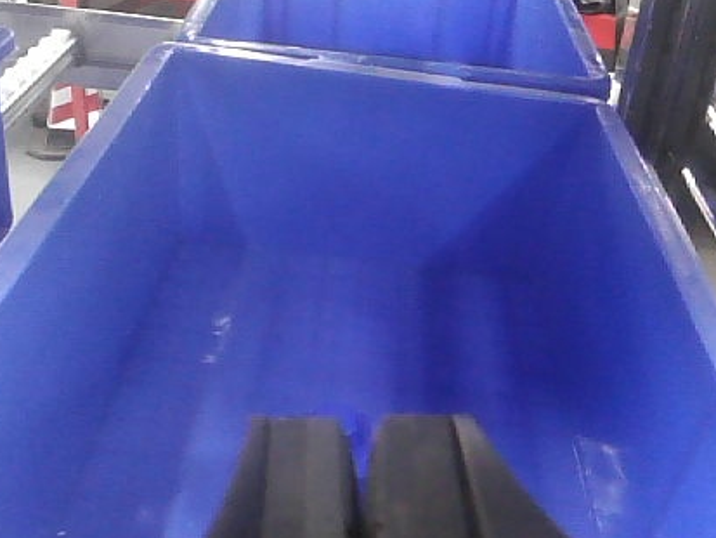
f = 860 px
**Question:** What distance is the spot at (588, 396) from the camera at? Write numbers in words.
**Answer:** Fifty-six centimetres.

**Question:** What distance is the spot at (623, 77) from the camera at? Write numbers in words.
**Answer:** Eighty-eight centimetres.

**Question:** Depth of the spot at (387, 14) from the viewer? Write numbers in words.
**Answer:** One hundred nine centimetres.

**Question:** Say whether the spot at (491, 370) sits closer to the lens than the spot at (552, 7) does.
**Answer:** Yes.

